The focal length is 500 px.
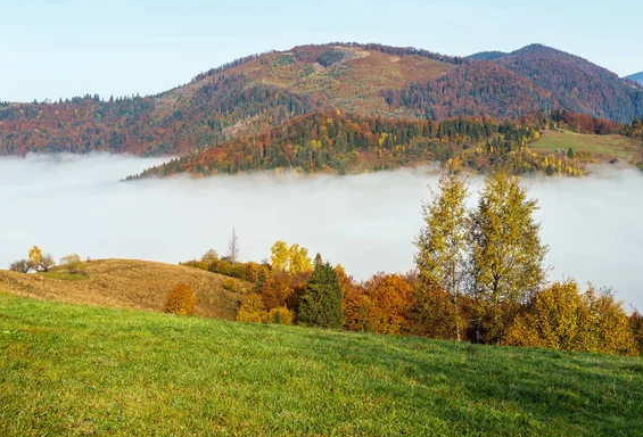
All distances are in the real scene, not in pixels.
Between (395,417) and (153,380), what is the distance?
7085 mm

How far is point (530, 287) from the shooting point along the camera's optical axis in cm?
3608

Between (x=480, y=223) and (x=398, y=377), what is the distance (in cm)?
2248

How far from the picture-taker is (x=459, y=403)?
45.1 feet

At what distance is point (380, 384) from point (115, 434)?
7699 millimetres

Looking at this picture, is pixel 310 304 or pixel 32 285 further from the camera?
pixel 310 304

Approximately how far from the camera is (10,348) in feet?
53.4

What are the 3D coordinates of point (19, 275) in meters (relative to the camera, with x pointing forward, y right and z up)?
(55.79, -33.50, -6.40)

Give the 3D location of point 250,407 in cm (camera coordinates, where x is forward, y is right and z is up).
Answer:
(1282, -180, -485)

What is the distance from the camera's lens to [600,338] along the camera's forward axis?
40644 mm

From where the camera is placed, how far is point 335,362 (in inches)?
719

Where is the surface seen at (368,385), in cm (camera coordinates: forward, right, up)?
(1518, 142, -505)

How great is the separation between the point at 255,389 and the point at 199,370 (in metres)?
2.57

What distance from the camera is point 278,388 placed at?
1454 cm

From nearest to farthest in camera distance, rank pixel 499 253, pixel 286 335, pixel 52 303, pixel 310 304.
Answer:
pixel 286 335, pixel 52 303, pixel 499 253, pixel 310 304

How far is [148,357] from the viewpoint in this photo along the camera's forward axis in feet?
55.9

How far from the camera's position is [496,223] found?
1398 inches

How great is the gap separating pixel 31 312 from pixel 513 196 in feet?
101

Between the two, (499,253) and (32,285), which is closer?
(499,253)

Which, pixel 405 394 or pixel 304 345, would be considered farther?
pixel 304 345

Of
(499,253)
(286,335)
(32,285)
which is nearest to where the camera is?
(286,335)

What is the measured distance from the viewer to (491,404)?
13.9 metres

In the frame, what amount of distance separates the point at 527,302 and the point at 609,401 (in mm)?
26966
